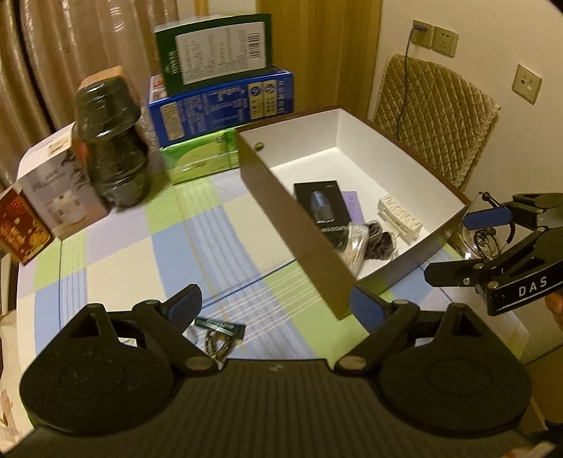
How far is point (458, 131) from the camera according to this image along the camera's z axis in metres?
0.618

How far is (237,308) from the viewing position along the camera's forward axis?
0.353 metres

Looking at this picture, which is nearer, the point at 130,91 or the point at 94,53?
the point at 130,91

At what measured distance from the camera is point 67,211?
1.302ft

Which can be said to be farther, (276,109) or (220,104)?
(276,109)

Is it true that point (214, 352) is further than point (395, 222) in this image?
No

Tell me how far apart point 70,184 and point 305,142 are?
0.483m

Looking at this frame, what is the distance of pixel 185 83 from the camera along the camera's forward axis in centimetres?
38.6

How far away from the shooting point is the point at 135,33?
0.871 m

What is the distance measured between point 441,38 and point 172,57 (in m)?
0.783

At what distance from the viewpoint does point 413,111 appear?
734mm

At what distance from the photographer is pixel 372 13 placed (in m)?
0.645

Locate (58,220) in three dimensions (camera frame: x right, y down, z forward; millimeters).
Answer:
(-439, -8, 393)

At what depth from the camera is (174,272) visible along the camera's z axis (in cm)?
38.9

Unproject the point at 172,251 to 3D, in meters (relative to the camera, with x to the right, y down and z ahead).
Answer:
(-0.175, 0.044, 0.416)

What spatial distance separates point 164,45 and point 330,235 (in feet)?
1.311

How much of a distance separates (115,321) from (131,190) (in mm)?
440

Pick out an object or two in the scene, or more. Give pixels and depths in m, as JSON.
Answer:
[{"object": "white carton", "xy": [60, 190], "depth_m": 0.364}, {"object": "dark wrapped jar", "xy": [113, 141], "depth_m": 0.378}, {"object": "quilted chair", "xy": [433, 116], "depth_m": 0.677}]
